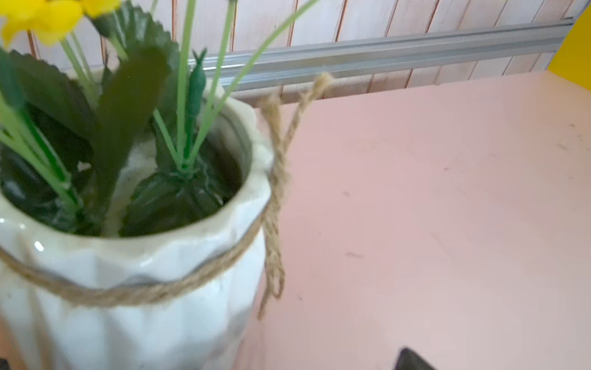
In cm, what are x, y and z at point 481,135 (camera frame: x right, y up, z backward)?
(12.4, 3.4, -30.4)

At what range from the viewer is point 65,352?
84 millimetres

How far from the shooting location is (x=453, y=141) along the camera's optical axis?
29.2 cm

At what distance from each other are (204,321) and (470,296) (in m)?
0.138

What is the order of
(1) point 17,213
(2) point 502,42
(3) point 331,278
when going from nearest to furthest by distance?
1. (1) point 17,213
2. (3) point 331,278
3. (2) point 502,42

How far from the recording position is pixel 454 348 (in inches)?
6.80

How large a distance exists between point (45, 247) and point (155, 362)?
0.131 feet

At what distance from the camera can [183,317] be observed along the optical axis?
0.090 metres

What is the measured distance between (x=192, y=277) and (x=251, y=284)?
0.073ft

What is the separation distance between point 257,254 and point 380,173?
0.516ft

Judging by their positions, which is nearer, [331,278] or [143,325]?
[143,325]

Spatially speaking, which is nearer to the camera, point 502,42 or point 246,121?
point 246,121

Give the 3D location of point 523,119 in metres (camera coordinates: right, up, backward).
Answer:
(0.163, 0.048, -0.333)

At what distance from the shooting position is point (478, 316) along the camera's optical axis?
0.613 ft

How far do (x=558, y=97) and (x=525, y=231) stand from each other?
186mm

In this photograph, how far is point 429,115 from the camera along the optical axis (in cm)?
31.3

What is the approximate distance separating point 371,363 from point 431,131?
0.597 feet

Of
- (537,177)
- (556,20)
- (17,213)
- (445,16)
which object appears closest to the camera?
(17,213)

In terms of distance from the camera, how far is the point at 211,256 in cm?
8.6

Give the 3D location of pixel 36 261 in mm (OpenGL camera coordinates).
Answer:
(-54, -15, -71)

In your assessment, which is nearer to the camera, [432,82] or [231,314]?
[231,314]

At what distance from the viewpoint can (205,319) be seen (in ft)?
0.311

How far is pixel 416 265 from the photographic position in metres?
0.199
